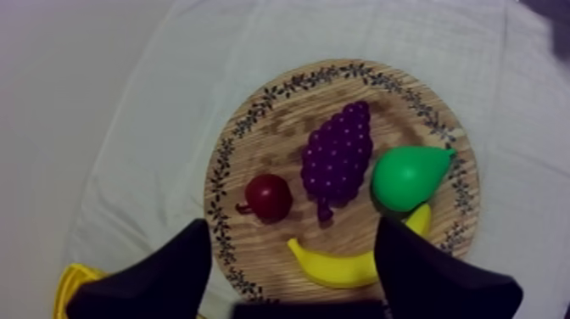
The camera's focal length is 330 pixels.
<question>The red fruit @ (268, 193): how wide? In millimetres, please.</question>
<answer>54 mm</answer>
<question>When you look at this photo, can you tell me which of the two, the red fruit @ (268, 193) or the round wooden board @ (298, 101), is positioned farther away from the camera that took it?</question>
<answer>That's the round wooden board.</answer>
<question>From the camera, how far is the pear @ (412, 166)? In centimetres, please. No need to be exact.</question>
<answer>It's about 29 cm away.</answer>
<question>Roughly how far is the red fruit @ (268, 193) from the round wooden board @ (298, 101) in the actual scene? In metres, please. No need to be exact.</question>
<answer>It comes to 0.13 m.</answer>
